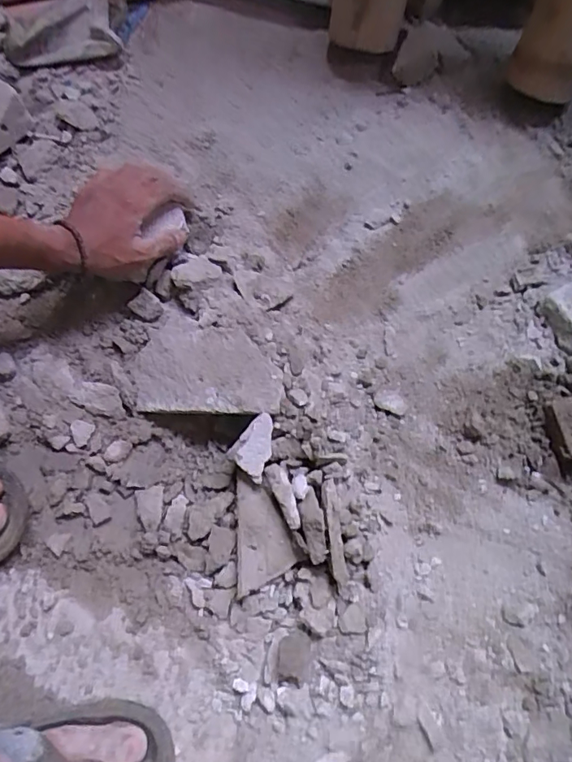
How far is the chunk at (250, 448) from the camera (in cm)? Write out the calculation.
Opposite edges: (272, 418), (235, 465)
True span ≈ 5.3 cm
Apparent span = √((272 − 235)² + (465 − 418)²) = 60 px
Focal length ≈ 500 px
Depth = focal length × true span / apparent span = 500 × 5.3 / 60 = 44.2 cm
